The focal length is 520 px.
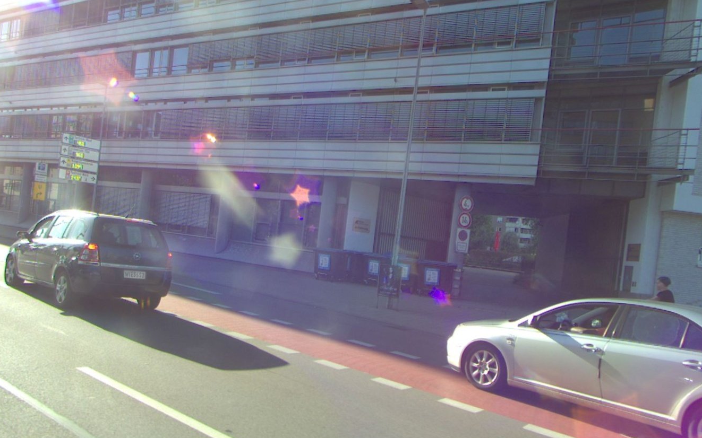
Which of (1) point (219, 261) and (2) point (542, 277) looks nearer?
(1) point (219, 261)

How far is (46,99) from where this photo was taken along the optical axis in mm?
33385

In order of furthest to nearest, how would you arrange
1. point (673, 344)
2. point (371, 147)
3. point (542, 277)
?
point (542, 277) → point (371, 147) → point (673, 344)

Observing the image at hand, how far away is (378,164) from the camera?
2140 centimetres

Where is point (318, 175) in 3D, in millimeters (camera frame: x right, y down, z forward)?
(-1398, -1804, 22889)

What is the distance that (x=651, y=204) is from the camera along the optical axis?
18.0 m

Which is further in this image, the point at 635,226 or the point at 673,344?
the point at 635,226

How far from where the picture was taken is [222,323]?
31.7 ft

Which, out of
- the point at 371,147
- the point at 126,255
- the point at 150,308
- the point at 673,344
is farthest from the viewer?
the point at 371,147

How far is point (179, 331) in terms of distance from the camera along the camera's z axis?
826cm

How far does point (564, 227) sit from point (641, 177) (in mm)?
8166

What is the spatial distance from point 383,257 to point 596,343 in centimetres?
1493

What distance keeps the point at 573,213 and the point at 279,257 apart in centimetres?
1387

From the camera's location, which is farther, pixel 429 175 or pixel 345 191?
pixel 345 191

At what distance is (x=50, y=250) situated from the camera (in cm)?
923

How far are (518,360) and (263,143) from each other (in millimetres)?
19511

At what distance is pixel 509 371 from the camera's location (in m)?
6.65

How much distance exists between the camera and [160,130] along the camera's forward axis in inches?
1100

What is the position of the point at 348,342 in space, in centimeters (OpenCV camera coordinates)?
(-5, 215, 932)

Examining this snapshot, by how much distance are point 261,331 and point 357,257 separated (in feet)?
41.3

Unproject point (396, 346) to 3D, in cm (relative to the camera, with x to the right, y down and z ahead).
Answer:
(85, 228, 962)

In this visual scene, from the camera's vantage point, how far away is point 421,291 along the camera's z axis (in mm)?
19714

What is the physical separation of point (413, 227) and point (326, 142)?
6.26 meters
